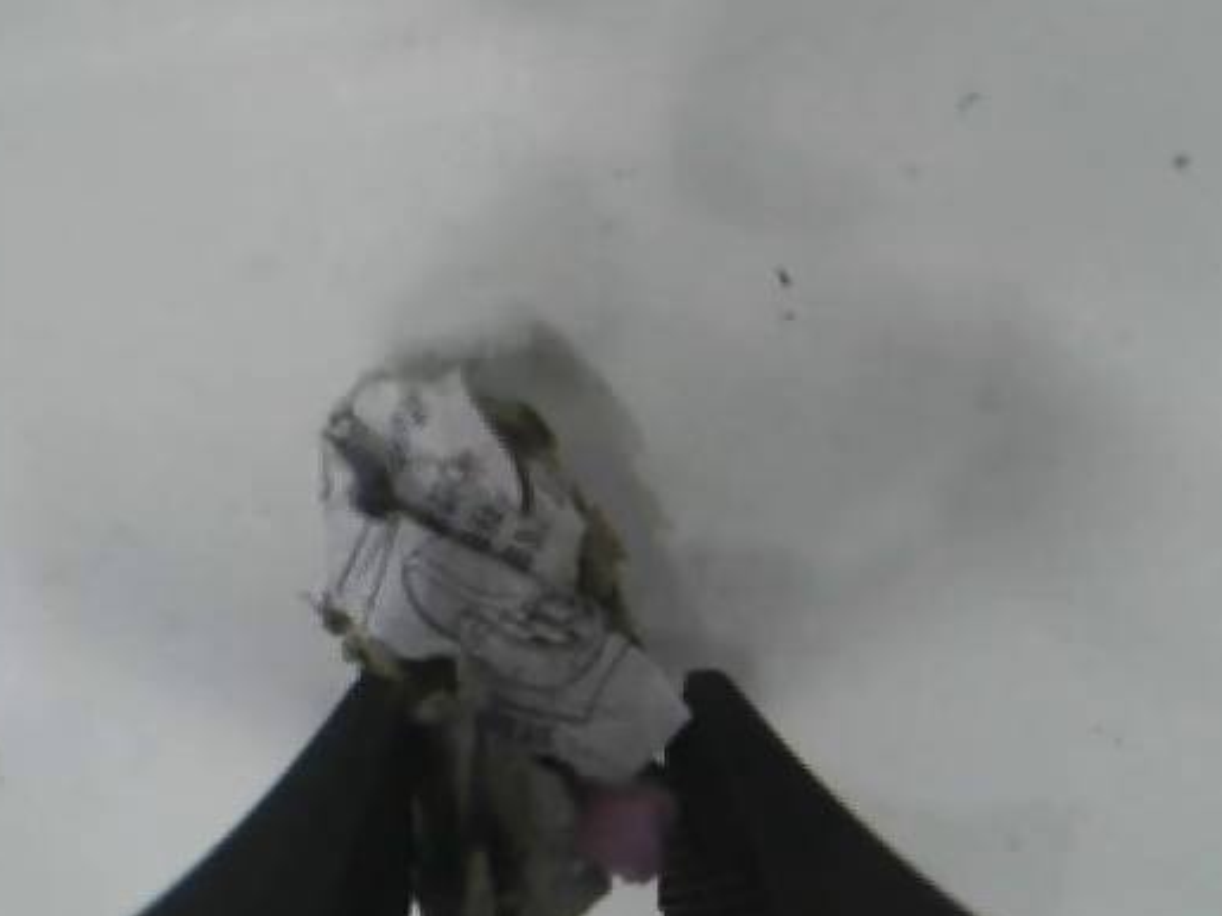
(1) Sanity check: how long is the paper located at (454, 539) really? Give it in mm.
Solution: 42 mm.
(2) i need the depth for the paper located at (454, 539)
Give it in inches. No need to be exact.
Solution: 4 in.
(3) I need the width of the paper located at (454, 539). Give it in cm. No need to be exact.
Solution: 2 cm.
